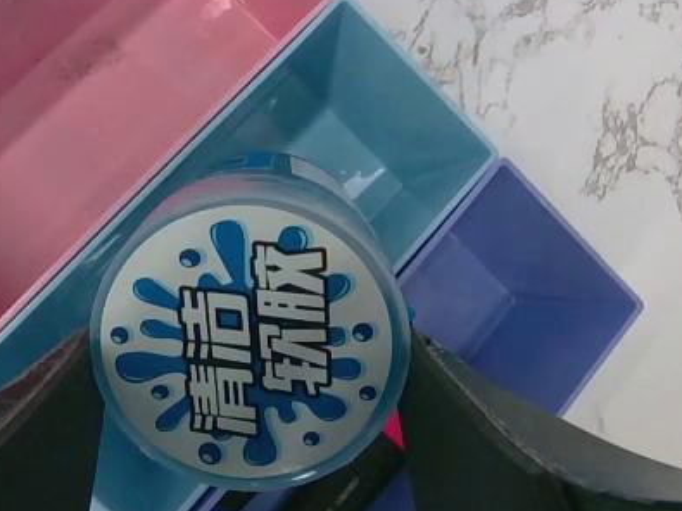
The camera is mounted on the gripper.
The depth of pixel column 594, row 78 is 0.332 m.
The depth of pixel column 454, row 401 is 0.107 m.
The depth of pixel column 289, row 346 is 0.129 m.
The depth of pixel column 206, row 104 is 0.269 m.
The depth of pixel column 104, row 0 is 0.255 m.
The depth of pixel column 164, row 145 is 0.262 m.
